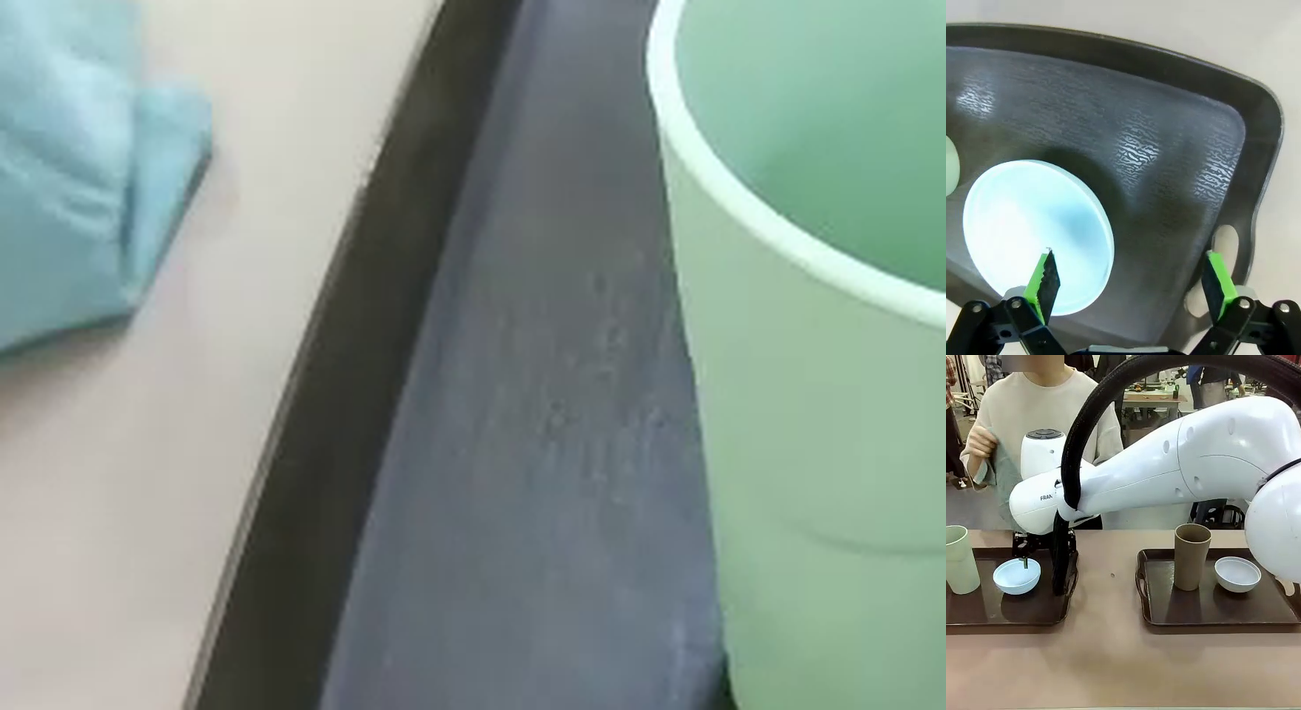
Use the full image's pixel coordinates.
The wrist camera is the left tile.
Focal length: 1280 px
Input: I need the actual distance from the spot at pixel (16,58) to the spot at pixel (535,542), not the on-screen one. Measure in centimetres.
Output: 18.0 cm
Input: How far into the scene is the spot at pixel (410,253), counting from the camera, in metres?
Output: 0.343 m
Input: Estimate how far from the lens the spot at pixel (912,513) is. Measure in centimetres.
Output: 14.1 cm
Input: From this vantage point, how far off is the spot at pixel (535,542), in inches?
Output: 11.4 in
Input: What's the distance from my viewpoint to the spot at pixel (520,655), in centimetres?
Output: 27.3 cm
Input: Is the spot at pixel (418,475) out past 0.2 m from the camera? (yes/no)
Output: yes
